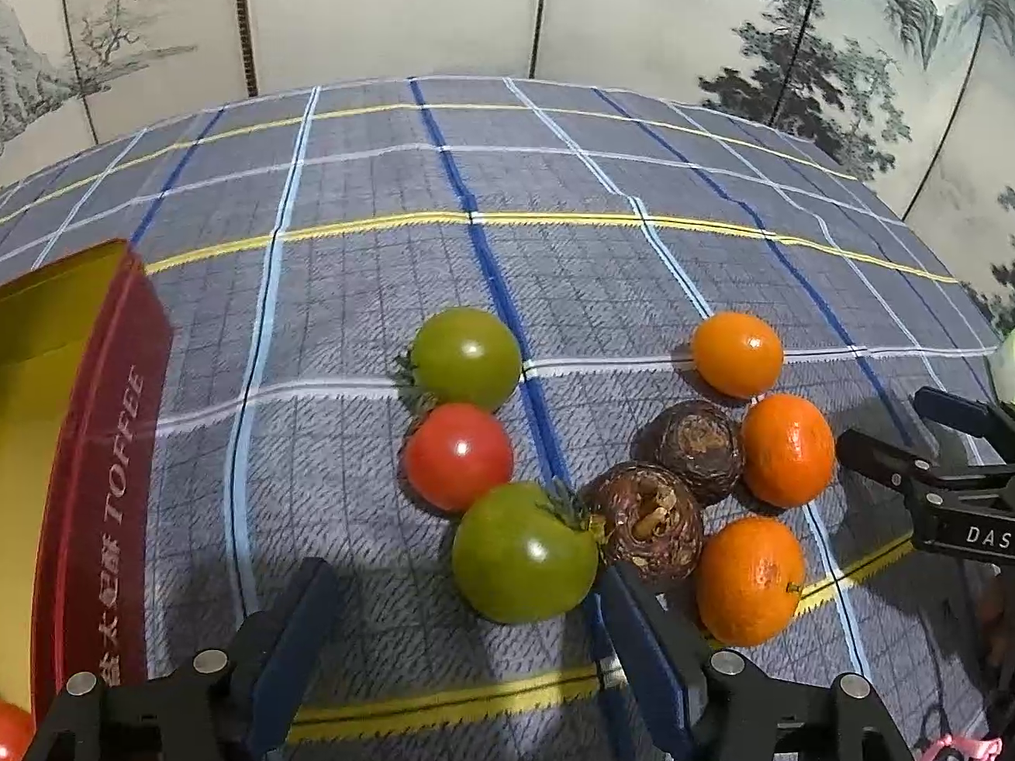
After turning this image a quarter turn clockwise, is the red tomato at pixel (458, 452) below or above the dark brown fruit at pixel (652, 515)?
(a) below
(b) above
b
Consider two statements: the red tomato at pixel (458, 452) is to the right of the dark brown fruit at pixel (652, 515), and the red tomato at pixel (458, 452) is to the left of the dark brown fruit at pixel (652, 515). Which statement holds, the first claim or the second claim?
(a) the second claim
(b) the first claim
a
